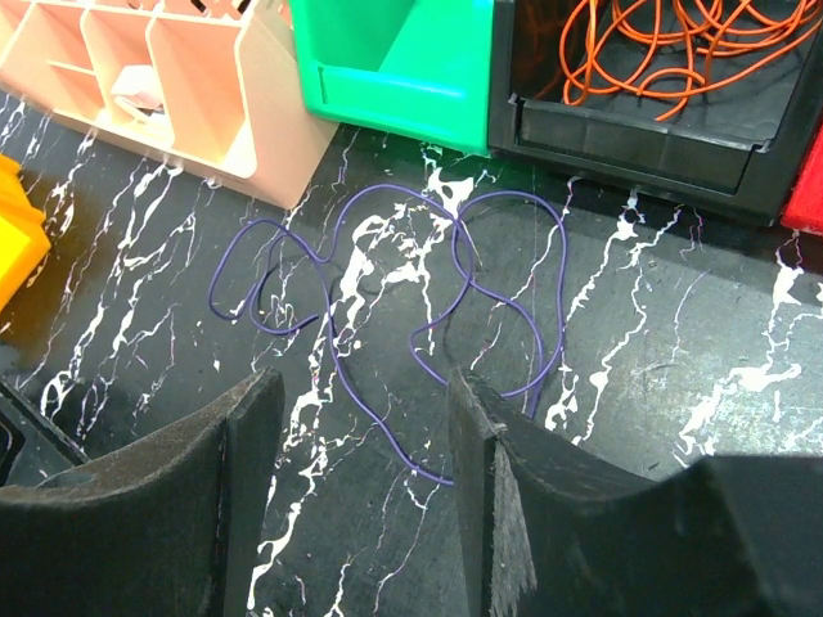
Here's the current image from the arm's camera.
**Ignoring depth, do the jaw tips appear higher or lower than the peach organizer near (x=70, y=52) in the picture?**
Lower.

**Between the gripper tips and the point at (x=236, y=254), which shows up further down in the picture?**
The gripper tips.

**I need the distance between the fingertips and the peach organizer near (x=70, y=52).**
About 42.9 cm.

